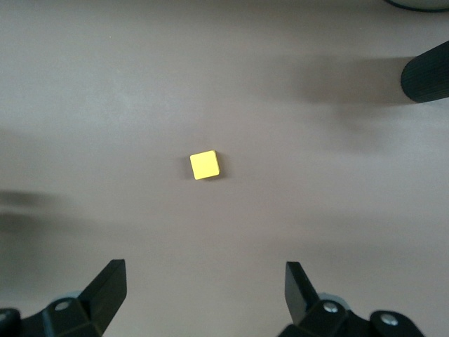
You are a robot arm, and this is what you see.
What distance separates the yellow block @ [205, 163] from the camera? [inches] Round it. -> 21 in
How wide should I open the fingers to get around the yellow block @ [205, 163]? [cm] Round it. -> 5 cm
